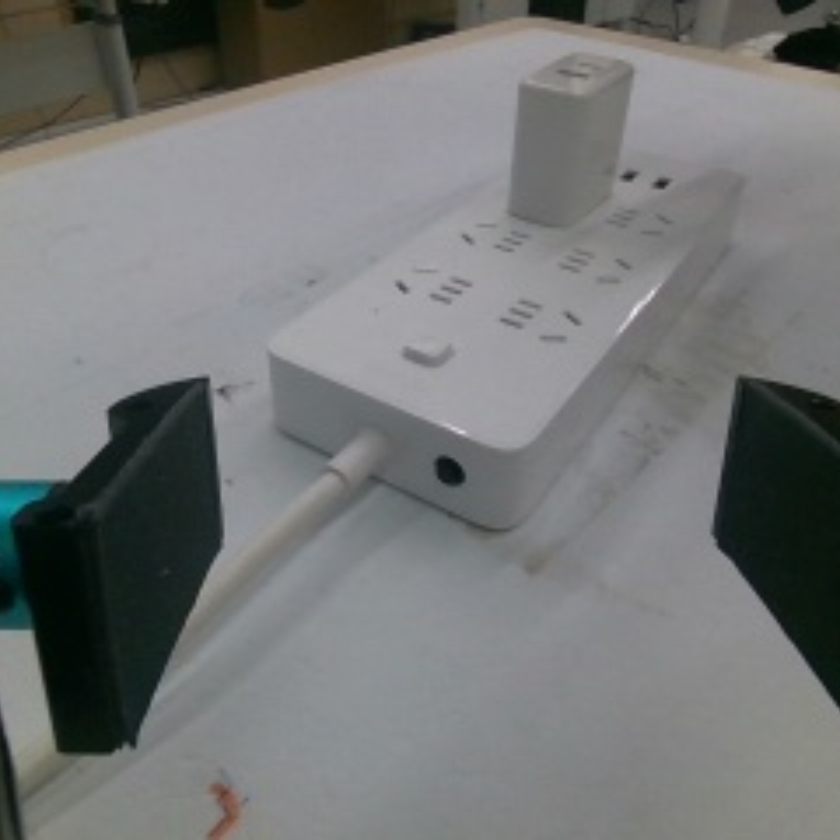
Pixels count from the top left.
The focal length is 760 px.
(1) To set a sponge in the opposite half of the image from the white charger block at 575,92, should the robot put it in the right or left half?
Solution: Left.
(2) Which thirds line could the white charger block at 575,92 reach without crossing the centre of the frame: left or right?
Solution: Right.
(3) If the screen darkens row by row starting at the top, which of the white charger block at 575,92 or the white power strip goes dark first?
Solution: The white charger block.
